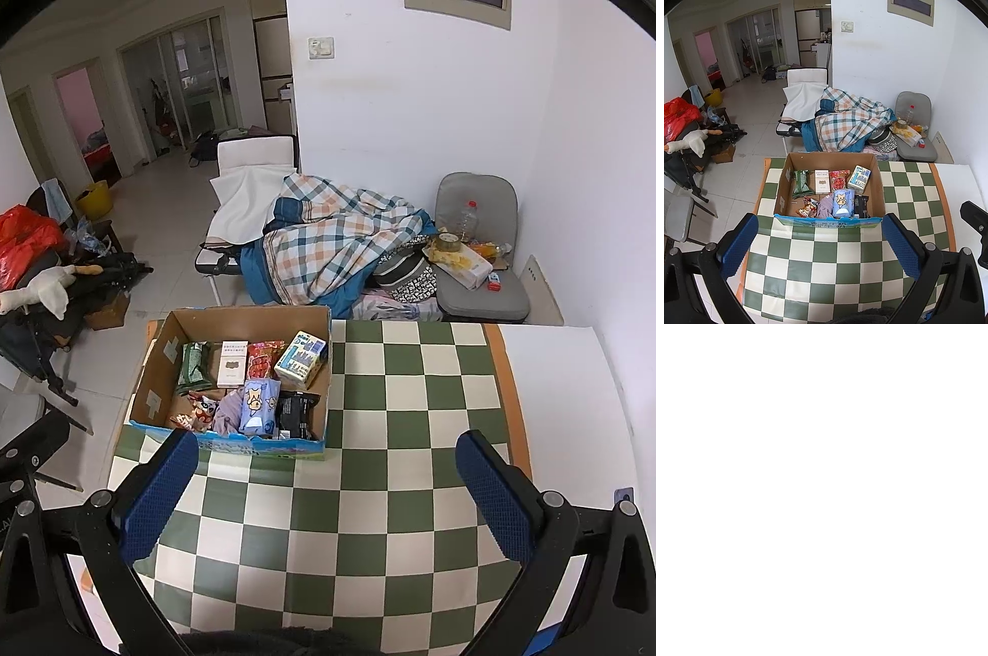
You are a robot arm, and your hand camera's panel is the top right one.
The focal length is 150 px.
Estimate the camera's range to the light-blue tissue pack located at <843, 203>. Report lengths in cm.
49.7 cm.

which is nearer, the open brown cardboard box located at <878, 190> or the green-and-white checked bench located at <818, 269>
The green-and-white checked bench.

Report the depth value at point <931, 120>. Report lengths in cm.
117.6 cm.

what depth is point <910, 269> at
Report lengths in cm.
5.9 cm.

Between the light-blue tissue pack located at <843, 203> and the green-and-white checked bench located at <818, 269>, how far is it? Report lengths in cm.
24.0 cm.

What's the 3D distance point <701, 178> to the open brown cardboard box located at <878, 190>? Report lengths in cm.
204.0 cm.

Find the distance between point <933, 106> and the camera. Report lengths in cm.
112.2 cm.

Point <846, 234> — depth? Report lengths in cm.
47.5 cm.

